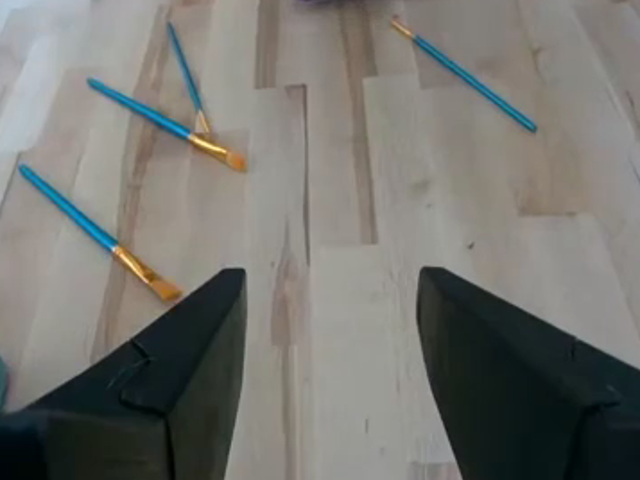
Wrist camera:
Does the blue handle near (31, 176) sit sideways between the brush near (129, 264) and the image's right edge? no
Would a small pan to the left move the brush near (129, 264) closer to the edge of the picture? no
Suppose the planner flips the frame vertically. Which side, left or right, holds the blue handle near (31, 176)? left
